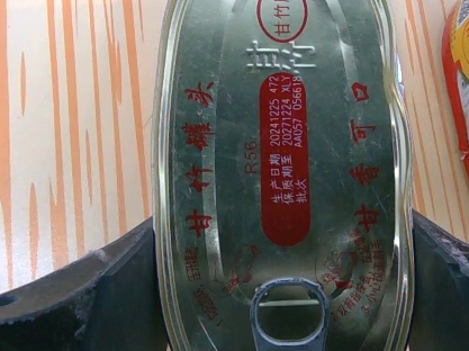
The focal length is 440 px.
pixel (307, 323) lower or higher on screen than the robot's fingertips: lower
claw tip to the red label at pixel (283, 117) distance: 4.6 cm
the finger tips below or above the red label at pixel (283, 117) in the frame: below
